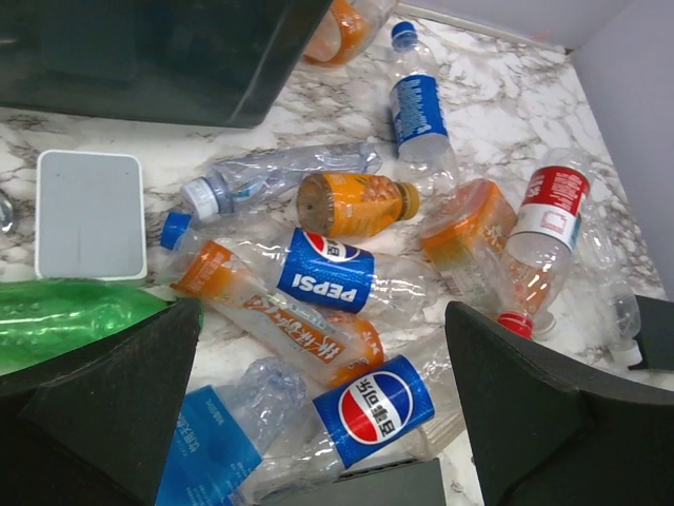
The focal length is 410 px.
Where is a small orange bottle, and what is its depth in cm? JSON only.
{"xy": [344, 206], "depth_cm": 35.4}
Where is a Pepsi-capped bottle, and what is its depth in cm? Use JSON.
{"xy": [326, 273], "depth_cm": 33.3}
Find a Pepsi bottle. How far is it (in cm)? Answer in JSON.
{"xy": [408, 394], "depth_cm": 29.3}
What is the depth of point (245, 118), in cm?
37.8
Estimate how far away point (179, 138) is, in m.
0.372
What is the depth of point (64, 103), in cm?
32.3
